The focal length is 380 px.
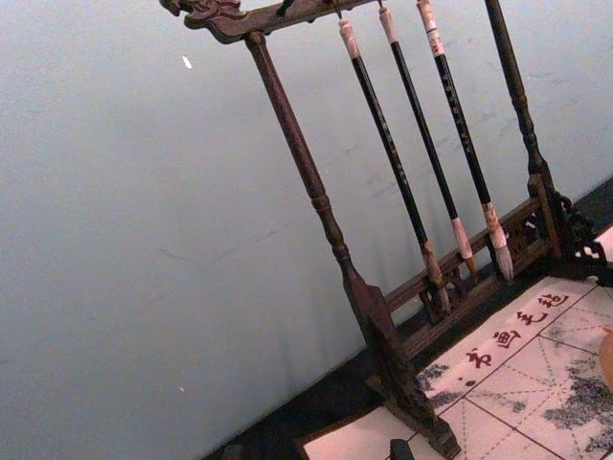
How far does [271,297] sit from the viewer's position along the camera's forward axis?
15.68 inches

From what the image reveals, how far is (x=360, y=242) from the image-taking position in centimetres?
42.7

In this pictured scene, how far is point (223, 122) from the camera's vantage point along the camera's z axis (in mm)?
353

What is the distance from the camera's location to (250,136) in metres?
0.364

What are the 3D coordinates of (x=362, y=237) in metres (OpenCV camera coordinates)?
(0.061, 0.015, 0.427)

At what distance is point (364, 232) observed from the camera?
1.399ft

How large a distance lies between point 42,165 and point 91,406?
0.756 feet

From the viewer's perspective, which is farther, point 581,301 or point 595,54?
point 595,54

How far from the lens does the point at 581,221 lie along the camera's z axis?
0.338 m

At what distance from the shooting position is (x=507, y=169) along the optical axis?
0.478 metres

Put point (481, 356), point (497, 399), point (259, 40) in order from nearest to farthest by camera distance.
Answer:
point (259, 40), point (497, 399), point (481, 356)

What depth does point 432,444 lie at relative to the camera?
0.749ft

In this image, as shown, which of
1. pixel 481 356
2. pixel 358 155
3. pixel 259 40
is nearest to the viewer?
pixel 259 40

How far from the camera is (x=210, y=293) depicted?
14.90 inches

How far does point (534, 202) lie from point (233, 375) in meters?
0.338

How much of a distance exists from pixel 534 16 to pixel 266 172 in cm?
37.9

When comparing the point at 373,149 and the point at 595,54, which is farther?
the point at 595,54

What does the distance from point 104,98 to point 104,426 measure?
312 mm

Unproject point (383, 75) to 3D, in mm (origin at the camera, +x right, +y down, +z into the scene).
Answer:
(80, -158, 398)

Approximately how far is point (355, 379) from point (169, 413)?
8.21 inches

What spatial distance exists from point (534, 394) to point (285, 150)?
0.282m

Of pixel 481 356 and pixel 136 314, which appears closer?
pixel 481 356

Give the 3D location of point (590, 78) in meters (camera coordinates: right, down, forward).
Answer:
(0.377, -0.195, 0.499)
